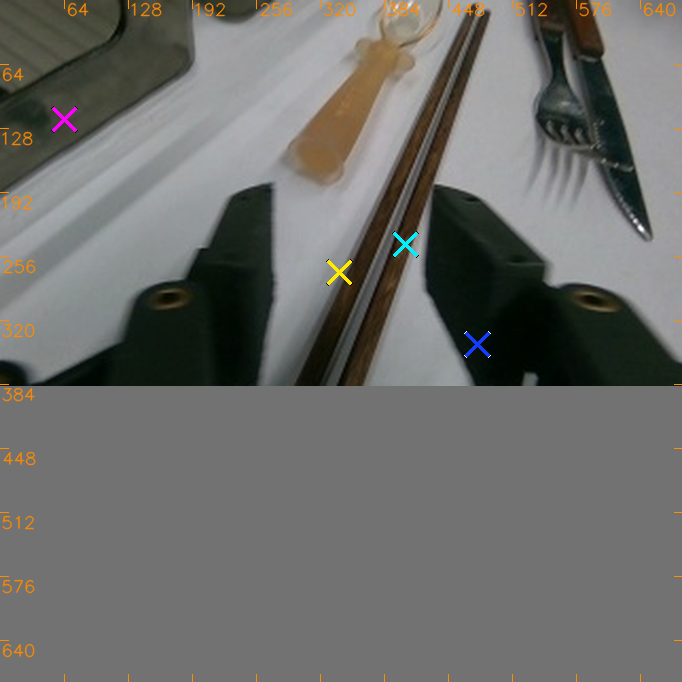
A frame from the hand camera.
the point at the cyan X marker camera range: 6 inches
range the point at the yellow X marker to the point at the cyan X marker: 1 inch
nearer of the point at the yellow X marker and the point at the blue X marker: the point at the blue X marker
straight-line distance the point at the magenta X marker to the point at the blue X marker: 5 inches
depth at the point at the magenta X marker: 6 inches
